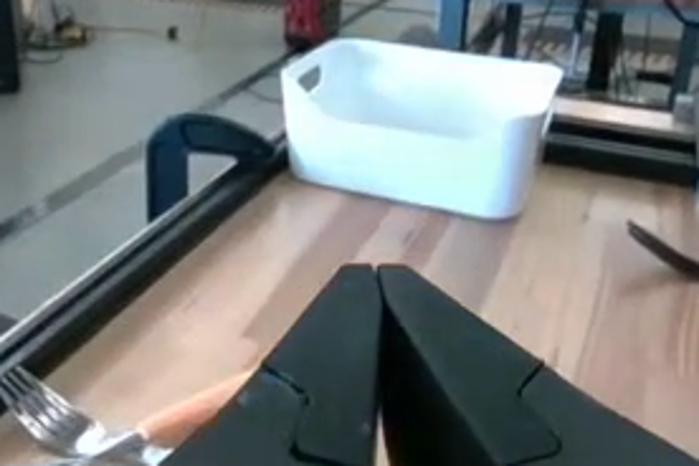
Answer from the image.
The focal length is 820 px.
- width of the white bin @ x=403, y=153?
- 7.3 in
- depth from camera for the white bin @ x=403, y=153
- 22.9 in
